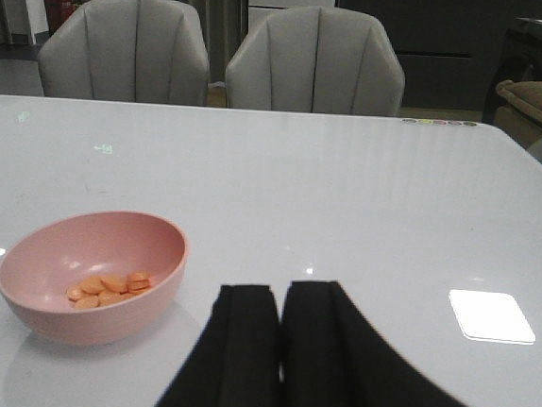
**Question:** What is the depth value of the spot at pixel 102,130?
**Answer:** 76.8 cm

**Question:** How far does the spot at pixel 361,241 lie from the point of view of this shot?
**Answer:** 49.5 cm

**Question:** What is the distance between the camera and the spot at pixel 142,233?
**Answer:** 41.5 cm

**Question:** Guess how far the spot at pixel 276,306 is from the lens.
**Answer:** 11.1 cm

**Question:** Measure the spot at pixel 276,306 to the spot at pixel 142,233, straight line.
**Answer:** 32.6 cm

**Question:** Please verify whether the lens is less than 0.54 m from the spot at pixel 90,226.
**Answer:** yes

